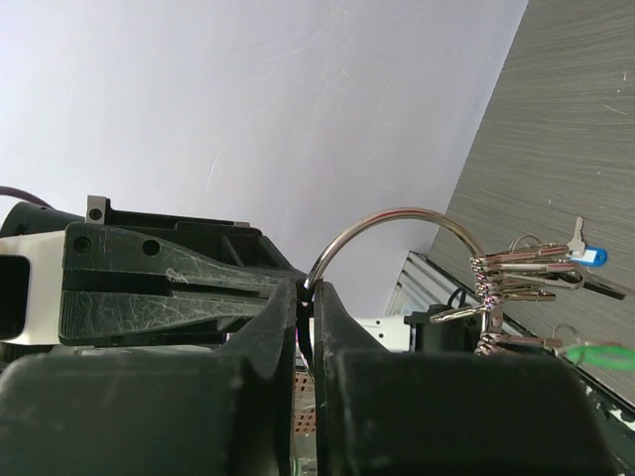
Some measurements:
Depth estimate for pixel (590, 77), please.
That's 20.0 in.
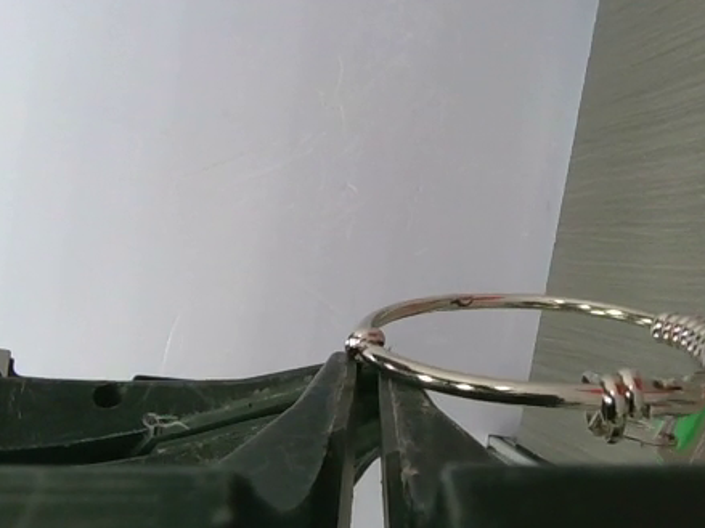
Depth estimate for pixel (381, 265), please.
That's 31.3 in.
